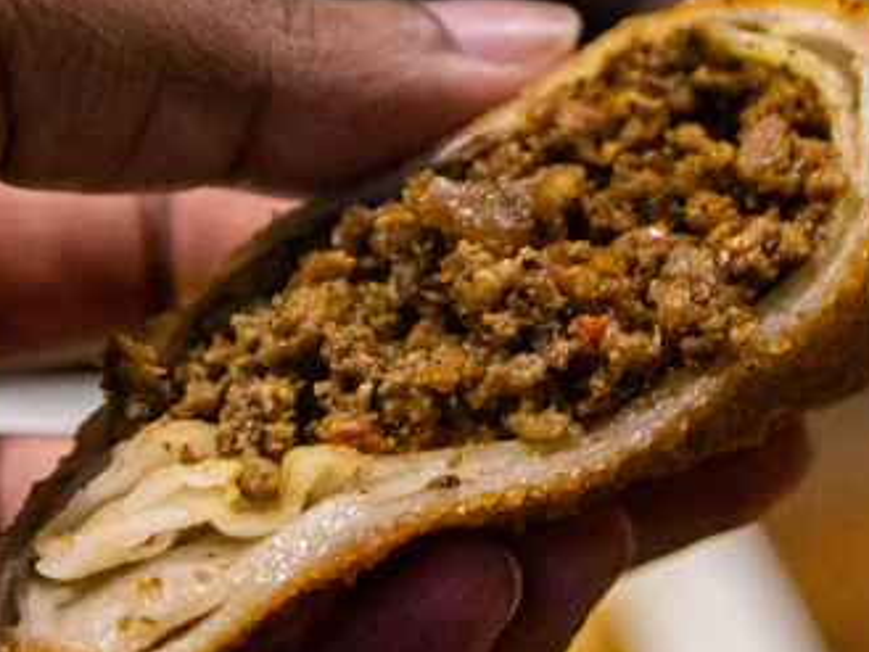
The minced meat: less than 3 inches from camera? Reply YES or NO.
NO.
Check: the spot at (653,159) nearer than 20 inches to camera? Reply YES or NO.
YES.
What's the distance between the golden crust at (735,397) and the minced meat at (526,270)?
Around 0.9 inches.
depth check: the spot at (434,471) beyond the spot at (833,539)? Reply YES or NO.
NO.
